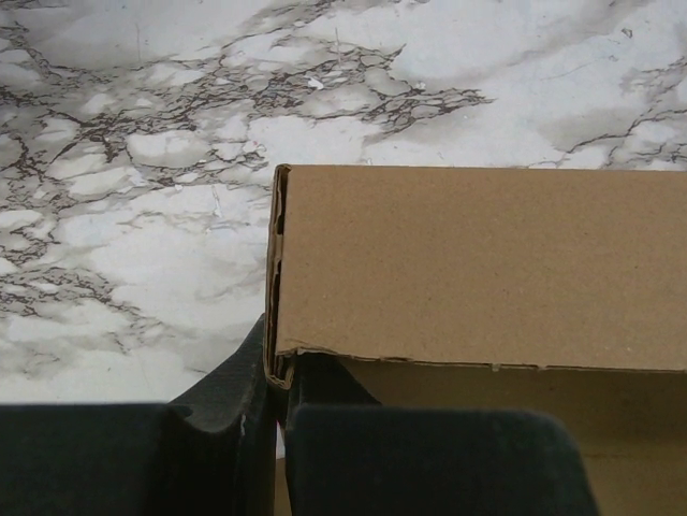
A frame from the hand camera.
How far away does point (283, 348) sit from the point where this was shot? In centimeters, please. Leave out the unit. 8.5
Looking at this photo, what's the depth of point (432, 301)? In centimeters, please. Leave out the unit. 9.2
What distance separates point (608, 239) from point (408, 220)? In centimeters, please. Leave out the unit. 4.3
